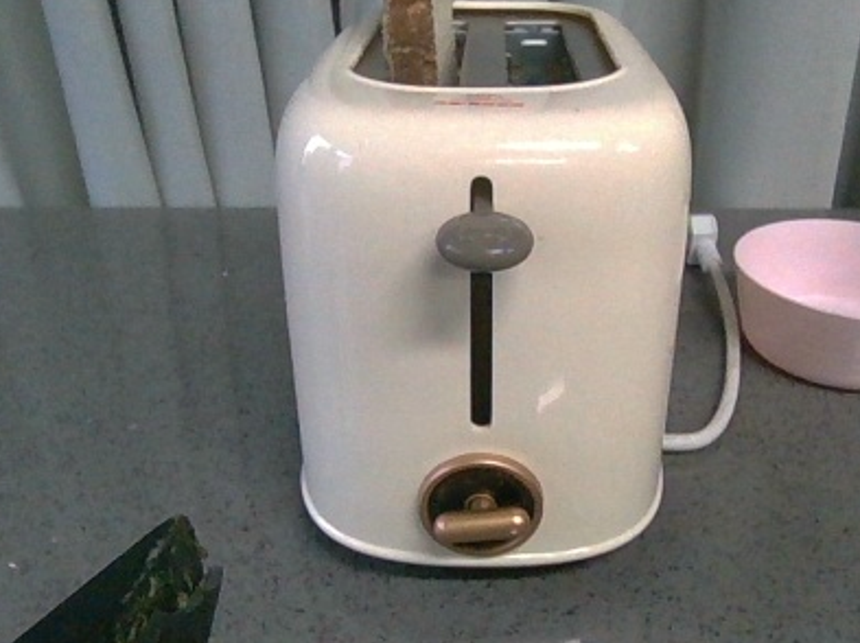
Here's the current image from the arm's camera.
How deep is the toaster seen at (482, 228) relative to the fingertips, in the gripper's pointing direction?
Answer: 4.9 inches
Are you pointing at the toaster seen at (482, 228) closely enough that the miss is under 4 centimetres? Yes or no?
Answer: yes
